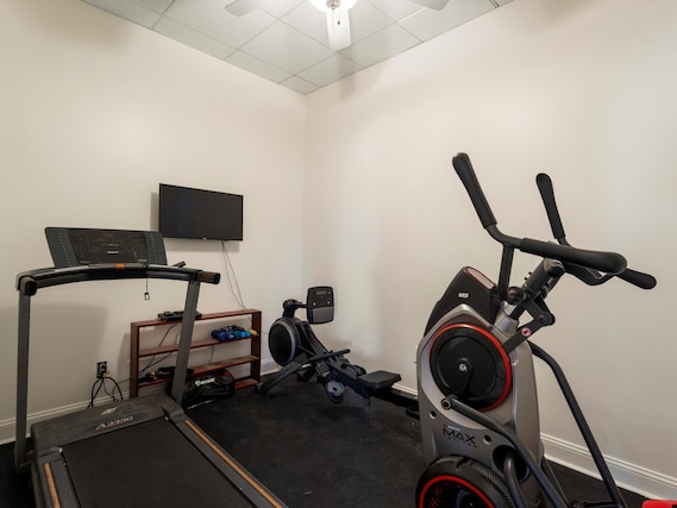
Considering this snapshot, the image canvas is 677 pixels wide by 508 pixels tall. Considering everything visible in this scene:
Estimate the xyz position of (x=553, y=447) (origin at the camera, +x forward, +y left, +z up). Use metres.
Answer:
(2.38, -1.44, -1.29)

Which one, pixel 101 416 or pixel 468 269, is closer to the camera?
pixel 468 269

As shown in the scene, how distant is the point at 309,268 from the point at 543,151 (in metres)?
2.57

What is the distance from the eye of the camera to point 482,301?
162cm

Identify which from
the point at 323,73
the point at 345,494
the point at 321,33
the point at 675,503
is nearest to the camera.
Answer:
the point at 675,503

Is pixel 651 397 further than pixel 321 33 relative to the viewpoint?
No

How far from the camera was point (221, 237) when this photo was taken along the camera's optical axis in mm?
3444

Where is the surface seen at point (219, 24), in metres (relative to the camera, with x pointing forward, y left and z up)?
(2.92, 0.97, 1.88)

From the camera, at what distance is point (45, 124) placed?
2552mm

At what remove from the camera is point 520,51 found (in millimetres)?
2559

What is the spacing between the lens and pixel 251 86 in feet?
12.3

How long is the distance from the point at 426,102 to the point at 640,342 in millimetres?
2304

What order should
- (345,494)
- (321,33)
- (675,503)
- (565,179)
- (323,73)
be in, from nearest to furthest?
(675,503) < (345,494) < (565,179) < (321,33) < (323,73)

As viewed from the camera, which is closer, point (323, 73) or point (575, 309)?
point (575, 309)

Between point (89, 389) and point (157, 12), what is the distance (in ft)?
9.81

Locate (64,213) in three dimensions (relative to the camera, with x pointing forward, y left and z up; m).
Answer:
(2.64, 2.02, 0.30)

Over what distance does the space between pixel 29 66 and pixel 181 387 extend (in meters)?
2.51

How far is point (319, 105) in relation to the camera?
4.09 meters

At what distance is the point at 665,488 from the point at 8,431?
13.4 feet

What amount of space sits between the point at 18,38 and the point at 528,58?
139 inches

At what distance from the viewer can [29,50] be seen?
2483 millimetres

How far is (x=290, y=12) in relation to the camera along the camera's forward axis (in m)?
2.73

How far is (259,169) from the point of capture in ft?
12.6
